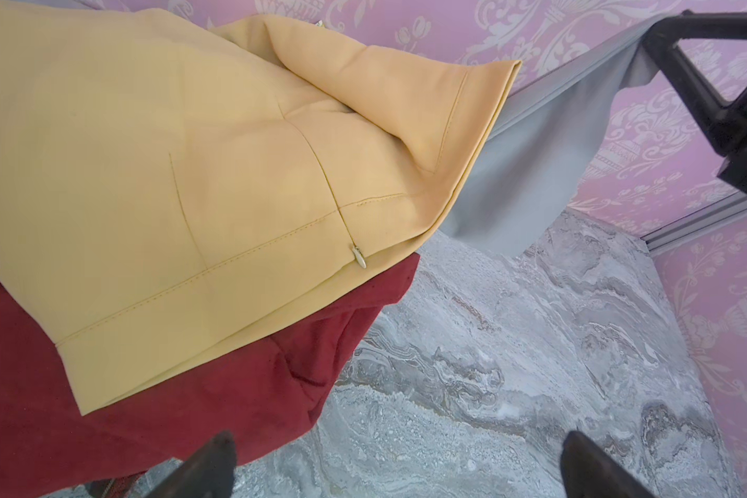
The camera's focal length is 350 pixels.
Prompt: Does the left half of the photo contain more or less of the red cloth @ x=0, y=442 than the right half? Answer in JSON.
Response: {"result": "more"}

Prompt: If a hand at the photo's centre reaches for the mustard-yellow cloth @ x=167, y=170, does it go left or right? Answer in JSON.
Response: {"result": "left"}

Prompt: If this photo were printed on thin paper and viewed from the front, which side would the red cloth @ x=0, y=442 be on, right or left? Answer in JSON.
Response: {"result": "left"}

